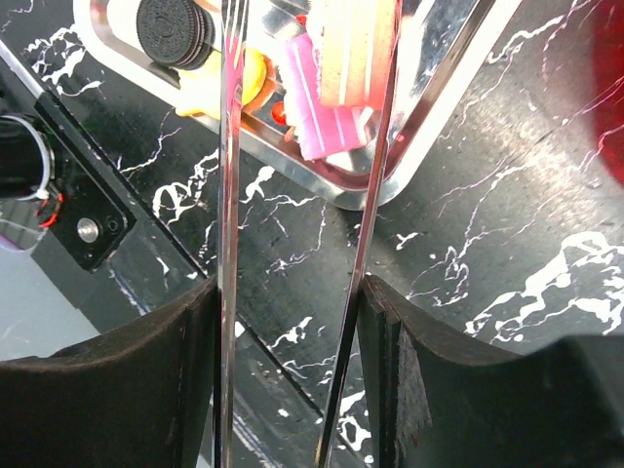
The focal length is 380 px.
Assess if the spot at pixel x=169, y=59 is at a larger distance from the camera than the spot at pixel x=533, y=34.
yes
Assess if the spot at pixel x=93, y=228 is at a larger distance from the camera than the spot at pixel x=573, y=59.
yes
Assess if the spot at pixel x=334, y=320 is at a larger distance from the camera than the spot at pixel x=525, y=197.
yes
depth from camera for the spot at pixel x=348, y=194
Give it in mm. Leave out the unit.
236
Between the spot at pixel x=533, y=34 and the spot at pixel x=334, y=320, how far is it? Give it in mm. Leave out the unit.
204
